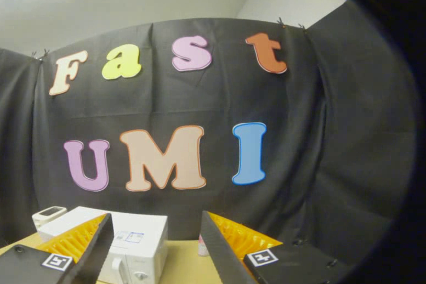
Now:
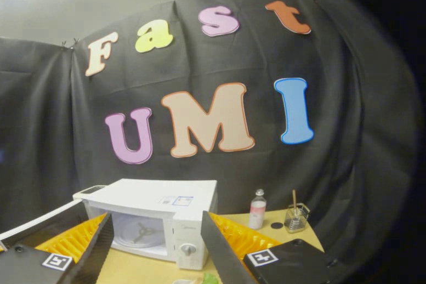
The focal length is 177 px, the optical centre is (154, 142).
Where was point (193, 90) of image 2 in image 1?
[152, 128]
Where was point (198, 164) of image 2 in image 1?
[151, 199]
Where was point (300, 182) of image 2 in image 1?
[247, 216]
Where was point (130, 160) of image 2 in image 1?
[87, 187]
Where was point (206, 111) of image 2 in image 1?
[163, 151]
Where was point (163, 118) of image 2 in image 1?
[120, 153]
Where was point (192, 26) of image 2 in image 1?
[163, 56]
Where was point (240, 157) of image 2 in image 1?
[191, 195]
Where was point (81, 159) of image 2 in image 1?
[39, 179]
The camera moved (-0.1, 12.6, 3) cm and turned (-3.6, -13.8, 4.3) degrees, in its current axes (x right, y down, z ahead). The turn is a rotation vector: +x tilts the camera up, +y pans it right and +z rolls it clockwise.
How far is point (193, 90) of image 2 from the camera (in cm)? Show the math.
Same point in image 1: (152, 128)
Lens distortion: too large to triangulate
Depth by eye ~ 70.7 cm
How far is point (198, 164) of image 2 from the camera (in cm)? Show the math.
Same point in image 1: (151, 199)
Lens distortion: too large to triangulate
Depth by eye ~ 73.2 cm
